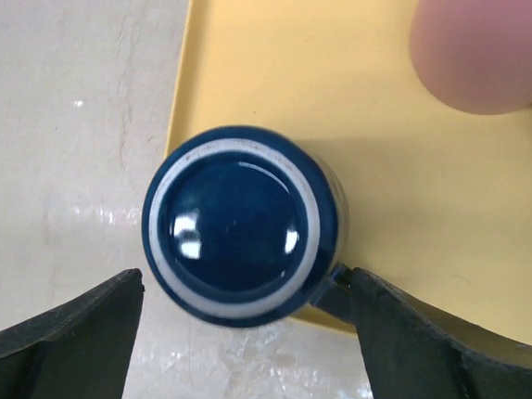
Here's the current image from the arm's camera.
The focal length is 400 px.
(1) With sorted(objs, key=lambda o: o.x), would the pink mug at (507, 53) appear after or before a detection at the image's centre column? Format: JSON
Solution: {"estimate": "after"}
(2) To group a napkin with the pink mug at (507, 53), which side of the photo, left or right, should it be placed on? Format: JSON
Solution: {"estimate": "right"}
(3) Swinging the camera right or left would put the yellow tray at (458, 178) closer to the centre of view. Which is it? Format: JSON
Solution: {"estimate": "right"}
